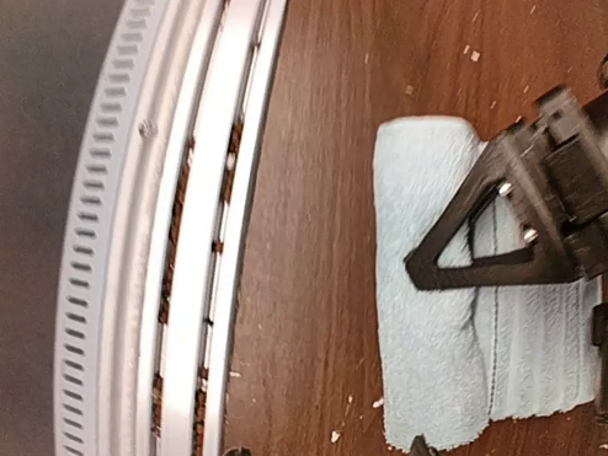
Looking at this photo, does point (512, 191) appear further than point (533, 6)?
No

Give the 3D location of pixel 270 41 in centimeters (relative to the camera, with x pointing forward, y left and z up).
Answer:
(25.6, 2.3, 12.3)

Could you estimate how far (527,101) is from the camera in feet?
0.75

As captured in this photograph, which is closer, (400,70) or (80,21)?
(400,70)

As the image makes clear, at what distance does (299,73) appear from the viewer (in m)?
0.25

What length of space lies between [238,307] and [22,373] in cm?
18.5

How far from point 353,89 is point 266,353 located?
165mm

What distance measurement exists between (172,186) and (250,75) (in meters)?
0.09

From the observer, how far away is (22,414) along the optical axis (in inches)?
9.77

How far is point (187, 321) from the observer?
24.0 centimetres

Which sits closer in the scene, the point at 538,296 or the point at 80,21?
the point at 538,296

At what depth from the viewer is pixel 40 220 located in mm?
262

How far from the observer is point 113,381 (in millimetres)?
240

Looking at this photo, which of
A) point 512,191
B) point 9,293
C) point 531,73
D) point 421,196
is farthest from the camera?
point 9,293

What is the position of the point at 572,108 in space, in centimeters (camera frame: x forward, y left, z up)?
(11.6, -8.9, 4.1)

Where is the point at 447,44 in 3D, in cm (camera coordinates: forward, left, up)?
(24.0, -9.0, 11.9)

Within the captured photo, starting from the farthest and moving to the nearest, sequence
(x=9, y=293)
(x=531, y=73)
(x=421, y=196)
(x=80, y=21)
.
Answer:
(x=80, y=21) → (x=9, y=293) → (x=531, y=73) → (x=421, y=196)

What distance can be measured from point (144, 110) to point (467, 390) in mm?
257

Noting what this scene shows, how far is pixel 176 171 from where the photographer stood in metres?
0.25

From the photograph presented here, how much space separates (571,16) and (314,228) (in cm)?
24.0

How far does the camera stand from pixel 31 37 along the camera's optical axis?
288 mm

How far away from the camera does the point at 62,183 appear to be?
0.26m

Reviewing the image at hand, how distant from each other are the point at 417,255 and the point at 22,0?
1.361 feet
